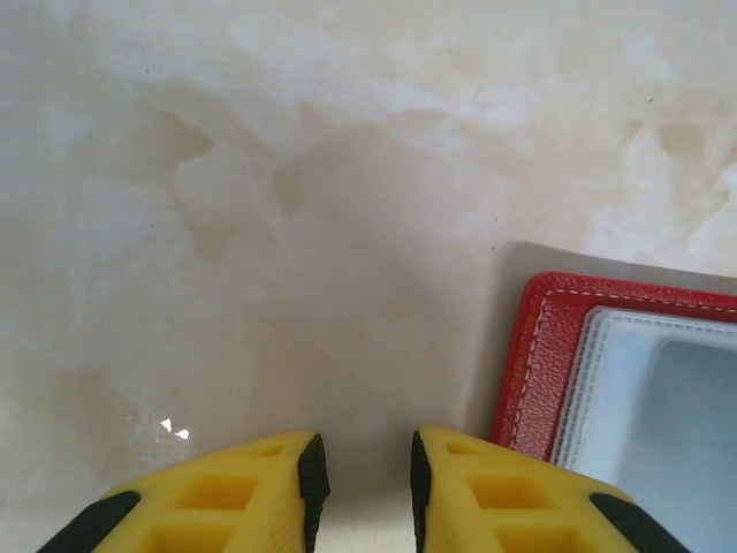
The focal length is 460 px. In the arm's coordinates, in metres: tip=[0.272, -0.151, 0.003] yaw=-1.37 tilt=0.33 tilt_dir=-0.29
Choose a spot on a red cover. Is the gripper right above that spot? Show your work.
Red cover: pixel (556, 302)
Where the gripper would land: (364, 445)
Error right in the picture ≈ 0.036 m
Error up in the picture ≈ 0.031 m
Picture right, in the arm's axes = (cos(yaw), sin(yaw)) = (cos(-1.37), sin(-1.37)) = (0.199, -0.980)
Picture up, in the arm's axes = (-sin(yaw), cos(yaw)) = (0.980, 0.199)
Move = error right × picture right + error up × picture up = 0.036 × (0.199, -0.980) + 0.031 × (0.980, 0.199) = (0.038, -0.029) m
Goal = tip + move = (0.272, -0.151) + (0.038, -0.029) = (0.310, -0.180) m
Distance to move = √(0.038² + (-0.029)²) = 0.048 m
Lined up (within 0.02 m)? 0.048 ≥ 0.02, so no
